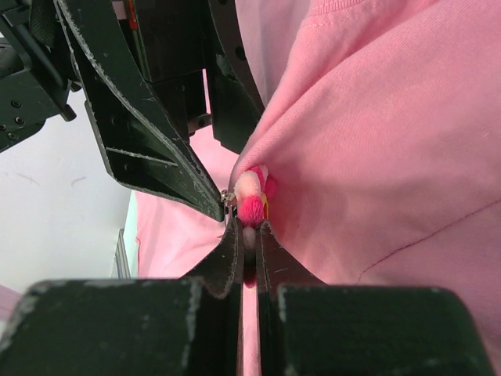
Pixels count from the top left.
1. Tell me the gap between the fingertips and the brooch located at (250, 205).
0.7 inches
